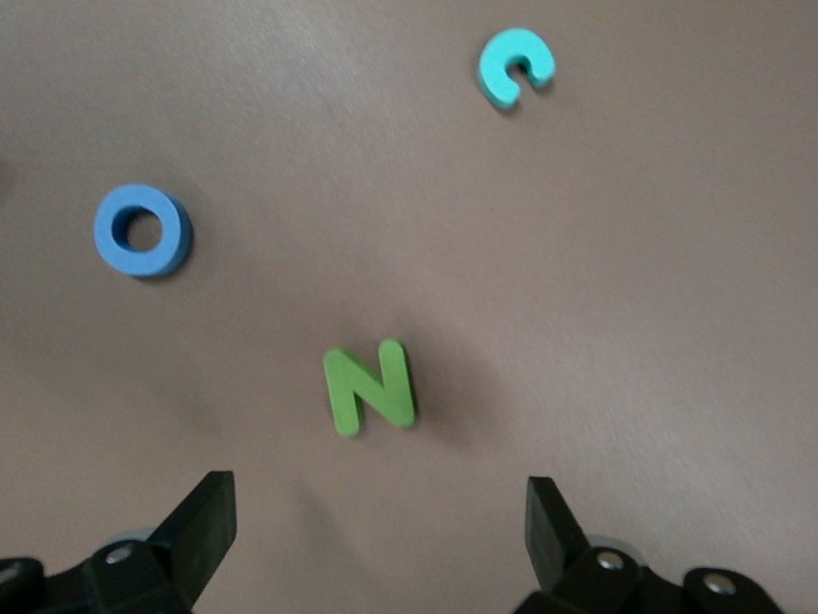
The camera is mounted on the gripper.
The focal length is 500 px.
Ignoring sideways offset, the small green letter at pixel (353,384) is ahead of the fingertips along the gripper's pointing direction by 1.8 centimetres.
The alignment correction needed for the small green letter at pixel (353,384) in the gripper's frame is 1.1 centimetres to the left and 3.5 centimetres up.
